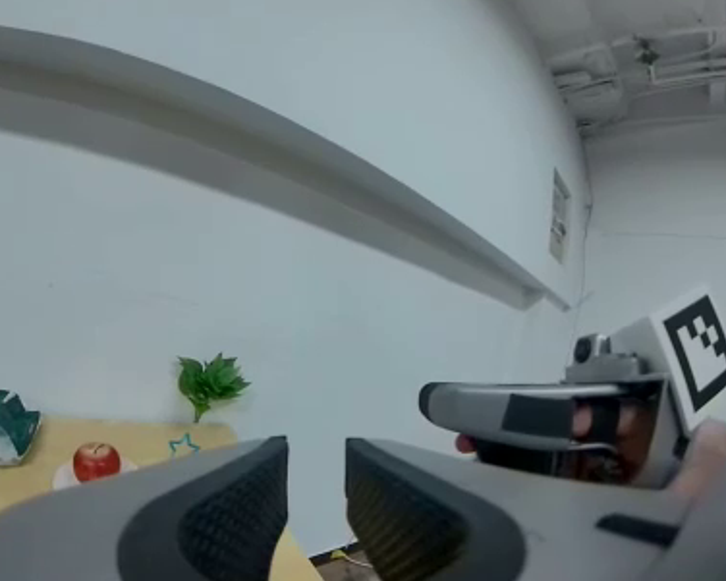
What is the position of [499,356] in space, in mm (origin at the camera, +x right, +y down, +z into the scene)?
(828, 391, 1692)

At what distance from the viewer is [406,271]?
1090 mm

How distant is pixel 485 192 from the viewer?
111.7 cm

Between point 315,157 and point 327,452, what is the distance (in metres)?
0.947

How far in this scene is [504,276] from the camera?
5.378ft

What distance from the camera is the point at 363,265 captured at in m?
0.955

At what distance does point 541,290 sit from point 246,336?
1858mm

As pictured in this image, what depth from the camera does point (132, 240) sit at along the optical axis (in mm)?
524

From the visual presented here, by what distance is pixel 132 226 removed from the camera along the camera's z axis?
0.521m

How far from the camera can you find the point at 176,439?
21.36 inches

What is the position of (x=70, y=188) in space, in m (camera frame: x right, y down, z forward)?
(-0.615, -0.228, 0.423)

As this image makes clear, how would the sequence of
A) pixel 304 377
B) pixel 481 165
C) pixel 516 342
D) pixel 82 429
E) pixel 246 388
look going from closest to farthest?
pixel 82 429 → pixel 246 388 → pixel 304 377 → pixel 481 165 → pixel 516 342

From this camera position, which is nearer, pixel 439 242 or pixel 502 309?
pixel 439 242

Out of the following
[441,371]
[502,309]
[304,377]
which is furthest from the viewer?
[502,309]

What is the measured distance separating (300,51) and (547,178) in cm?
167.9

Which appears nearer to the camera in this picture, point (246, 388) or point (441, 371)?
point (246, 388)

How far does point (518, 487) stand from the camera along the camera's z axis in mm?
65

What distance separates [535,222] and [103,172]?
1842mm

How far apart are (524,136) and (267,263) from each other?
1517 mm

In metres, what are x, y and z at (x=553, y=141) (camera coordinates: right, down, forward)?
(1.333, -1.015, 1.752)

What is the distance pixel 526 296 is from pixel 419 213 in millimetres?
1294

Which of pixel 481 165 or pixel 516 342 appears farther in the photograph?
pixel 516 342

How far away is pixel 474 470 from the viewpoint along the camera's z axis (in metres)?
0.079
